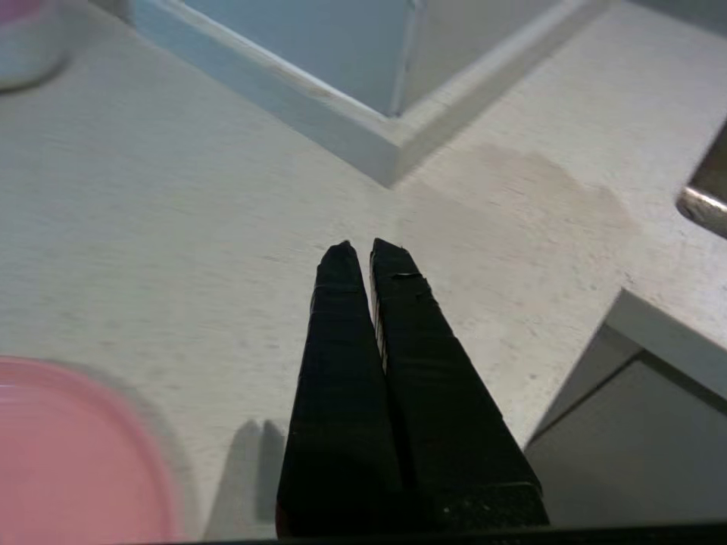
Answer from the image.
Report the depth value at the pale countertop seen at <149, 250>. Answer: About 31.9 cm from the camera.
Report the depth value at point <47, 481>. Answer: About 22.1 cm from the camera.
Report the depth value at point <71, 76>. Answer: About 41.9 cm from the camera.
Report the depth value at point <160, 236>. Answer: About 32.8 cm from the camera.
